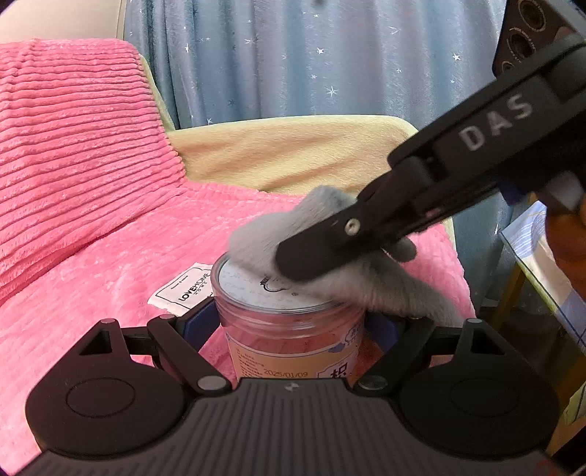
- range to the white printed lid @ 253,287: 11 cm.
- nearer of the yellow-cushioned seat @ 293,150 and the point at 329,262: The point at 329,262.
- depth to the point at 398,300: 10 cm.
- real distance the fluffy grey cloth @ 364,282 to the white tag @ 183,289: 21 cm.
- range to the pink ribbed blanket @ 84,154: 36 cm.
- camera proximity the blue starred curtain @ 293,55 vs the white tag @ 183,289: The white tag.
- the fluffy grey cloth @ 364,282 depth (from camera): 11 cm.
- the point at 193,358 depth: 7 cm.
